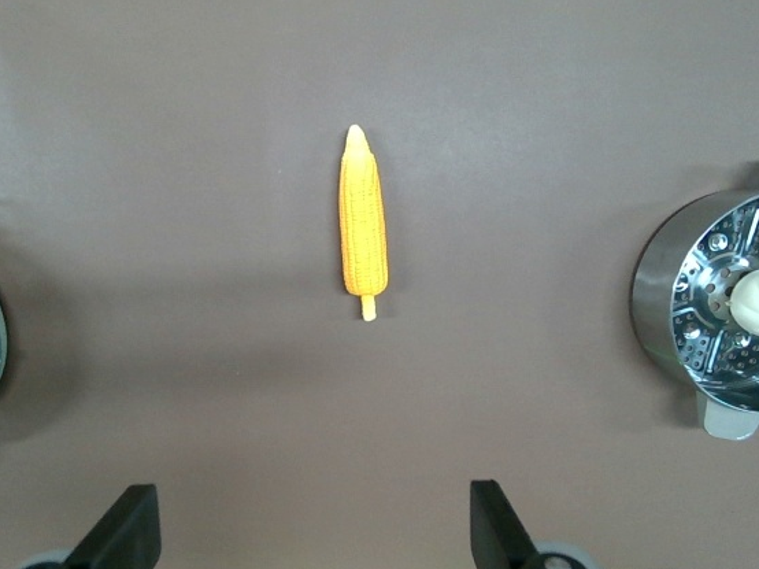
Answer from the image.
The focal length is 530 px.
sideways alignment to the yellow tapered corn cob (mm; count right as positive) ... 26
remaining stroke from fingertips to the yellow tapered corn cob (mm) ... 401
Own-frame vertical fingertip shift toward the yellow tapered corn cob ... up
